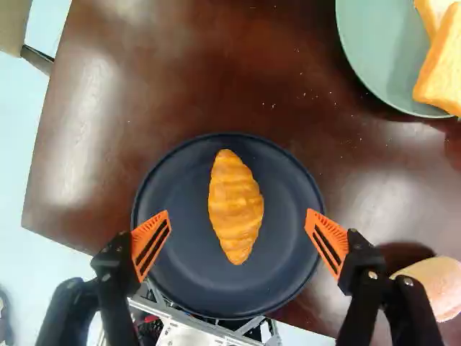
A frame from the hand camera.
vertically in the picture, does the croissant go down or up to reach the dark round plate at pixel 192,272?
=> down
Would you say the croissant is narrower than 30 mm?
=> nope
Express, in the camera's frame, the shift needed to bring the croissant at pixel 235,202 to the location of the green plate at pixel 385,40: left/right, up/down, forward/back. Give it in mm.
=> right by 182; up by 195; forward by 20
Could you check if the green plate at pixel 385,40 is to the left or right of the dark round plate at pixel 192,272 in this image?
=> right
